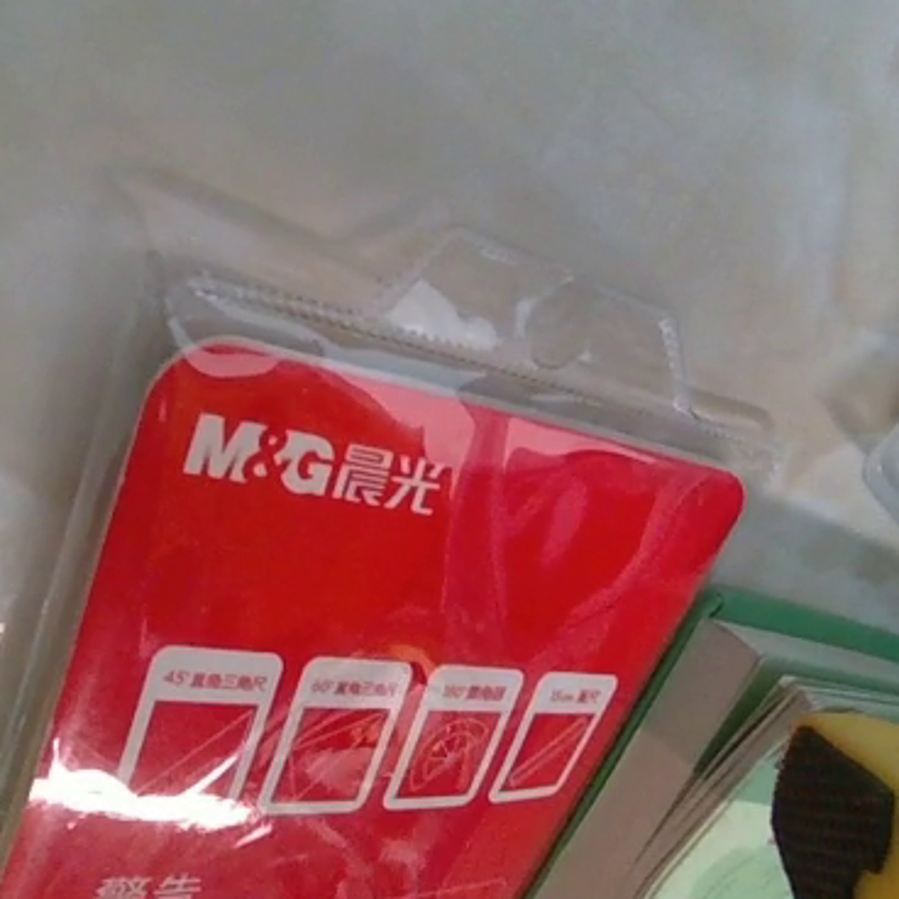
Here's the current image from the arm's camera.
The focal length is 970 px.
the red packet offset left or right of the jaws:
right by 0.5cm
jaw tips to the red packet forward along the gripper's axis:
1.0cm
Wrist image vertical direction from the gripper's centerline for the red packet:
up
